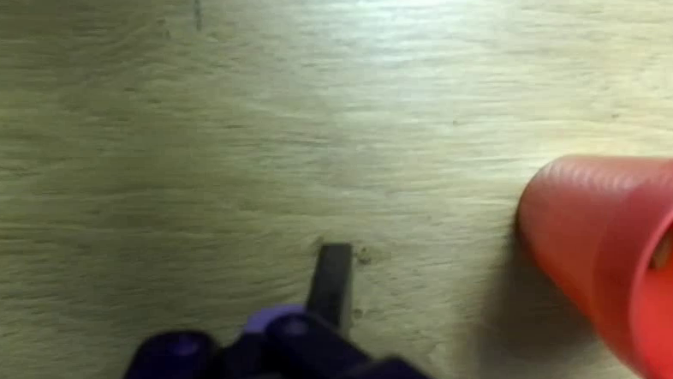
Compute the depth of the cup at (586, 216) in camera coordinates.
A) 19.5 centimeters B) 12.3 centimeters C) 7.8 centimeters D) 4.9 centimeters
A
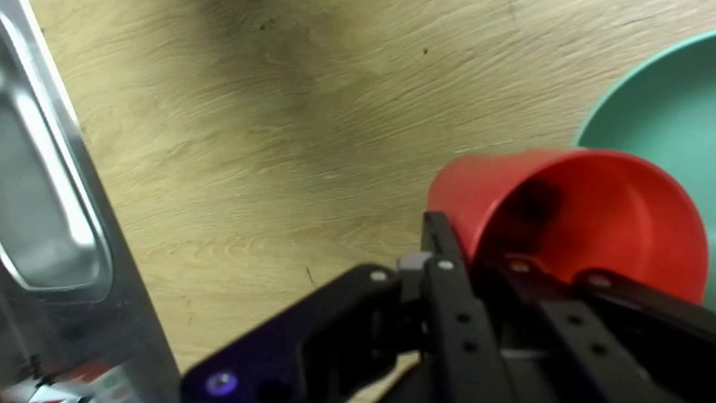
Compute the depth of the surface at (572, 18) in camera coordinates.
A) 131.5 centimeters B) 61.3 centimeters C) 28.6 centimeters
C
